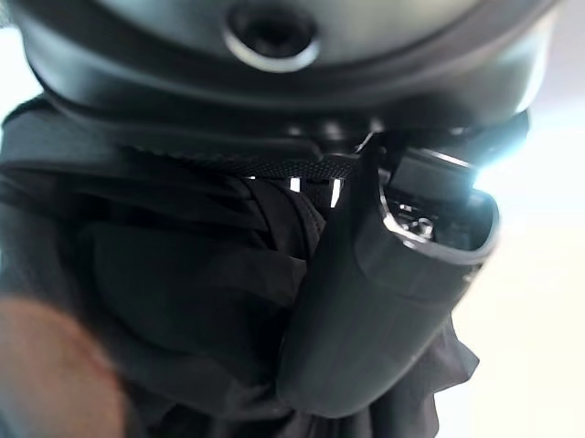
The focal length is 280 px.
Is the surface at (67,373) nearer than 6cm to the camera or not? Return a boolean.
False
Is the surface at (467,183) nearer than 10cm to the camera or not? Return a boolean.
True
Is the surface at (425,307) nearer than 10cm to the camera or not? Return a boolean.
True
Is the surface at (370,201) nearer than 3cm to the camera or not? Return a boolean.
False
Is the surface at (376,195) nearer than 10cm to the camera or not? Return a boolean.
True
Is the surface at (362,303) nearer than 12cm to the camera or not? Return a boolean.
True
